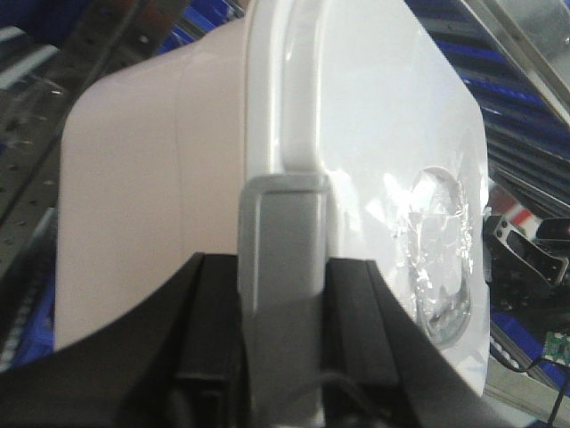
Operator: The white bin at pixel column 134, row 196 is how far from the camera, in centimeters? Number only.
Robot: 15.7
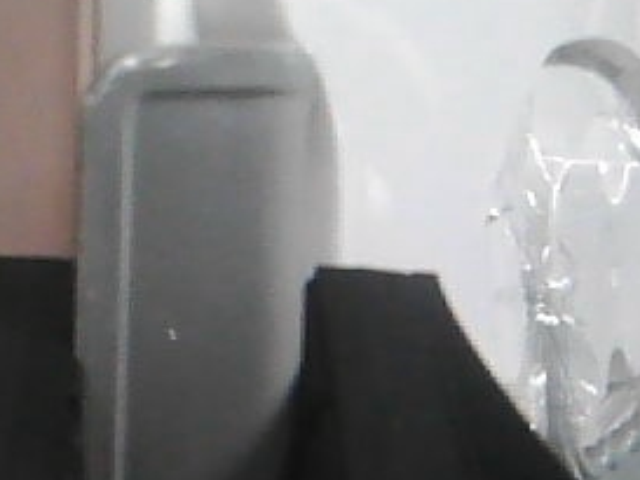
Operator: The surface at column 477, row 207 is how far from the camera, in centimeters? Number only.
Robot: 18.1
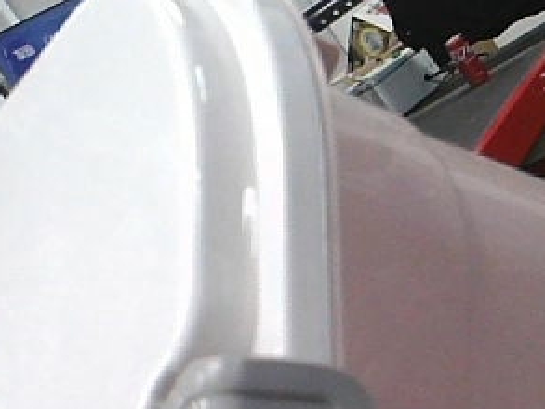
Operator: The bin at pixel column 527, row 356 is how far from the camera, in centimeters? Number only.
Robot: 18.9
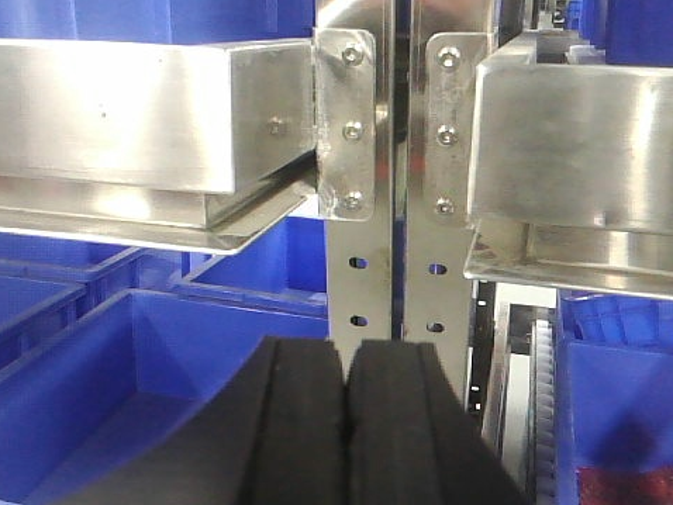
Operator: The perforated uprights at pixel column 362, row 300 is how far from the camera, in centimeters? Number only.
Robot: 52.2
